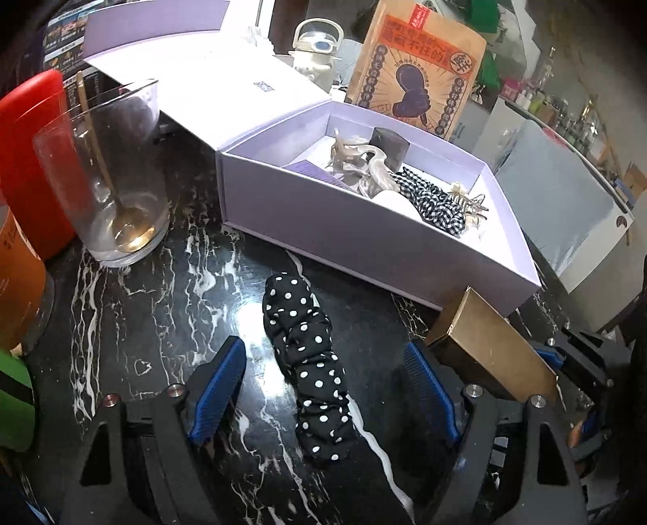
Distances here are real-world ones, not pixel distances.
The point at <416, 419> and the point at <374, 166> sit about 7.4 inches from each other.
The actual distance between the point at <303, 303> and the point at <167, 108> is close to 6.1 inches.
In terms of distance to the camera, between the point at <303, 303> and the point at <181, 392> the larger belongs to the point at <303, 303>.
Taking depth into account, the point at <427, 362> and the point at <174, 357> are 4.8 inches apart.
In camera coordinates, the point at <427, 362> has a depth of 3.6 inches.
